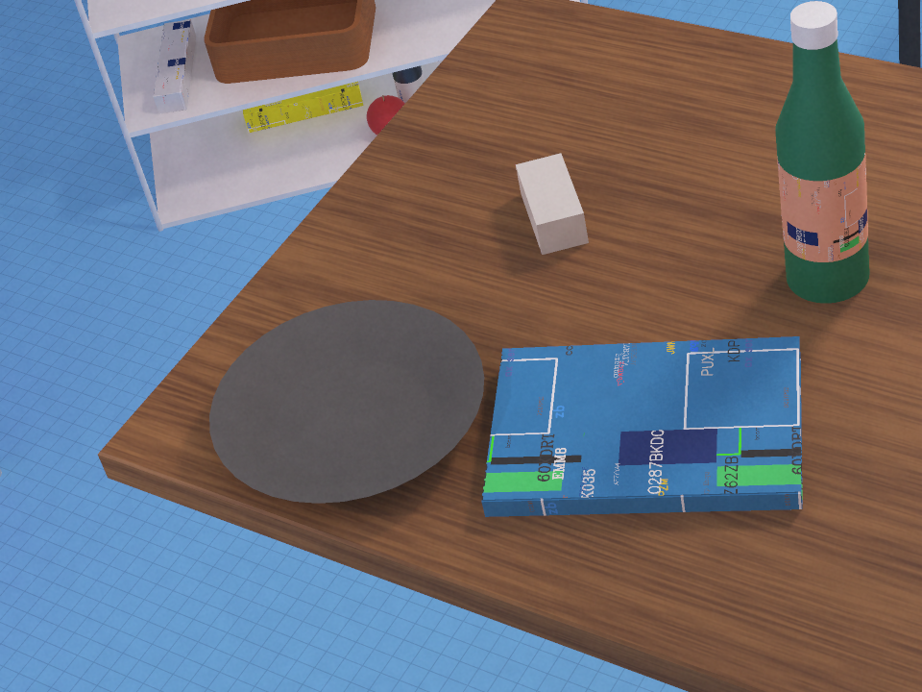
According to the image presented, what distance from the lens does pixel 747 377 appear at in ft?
4.45

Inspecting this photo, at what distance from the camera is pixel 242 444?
1396mm

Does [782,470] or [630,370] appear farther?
[630,370]

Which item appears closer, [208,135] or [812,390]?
[812,390]

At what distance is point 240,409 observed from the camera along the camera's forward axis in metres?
1.42

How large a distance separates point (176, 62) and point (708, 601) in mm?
1885

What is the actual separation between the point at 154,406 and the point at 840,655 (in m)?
0.55

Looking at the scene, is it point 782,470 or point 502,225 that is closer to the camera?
point 782,470

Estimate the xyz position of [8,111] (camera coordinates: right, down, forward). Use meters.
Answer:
(-0.764, -0.396, 3.319)

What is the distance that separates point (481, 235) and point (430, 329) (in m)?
0.13

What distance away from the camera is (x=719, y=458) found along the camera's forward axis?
4.292 feet

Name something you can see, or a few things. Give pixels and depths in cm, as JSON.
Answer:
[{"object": "bottle", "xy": [821, 166], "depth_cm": 133.2}, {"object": "block", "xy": [551, 204], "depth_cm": 150.3}]

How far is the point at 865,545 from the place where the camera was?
125.7 cm

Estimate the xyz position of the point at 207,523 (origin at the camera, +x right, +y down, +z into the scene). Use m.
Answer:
(-0.330, 0.231, 2.564)

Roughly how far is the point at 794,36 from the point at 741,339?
0.22m

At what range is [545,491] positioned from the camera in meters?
1.31

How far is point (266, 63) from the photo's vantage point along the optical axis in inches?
114.51

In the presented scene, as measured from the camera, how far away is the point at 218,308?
286.5 centimetres
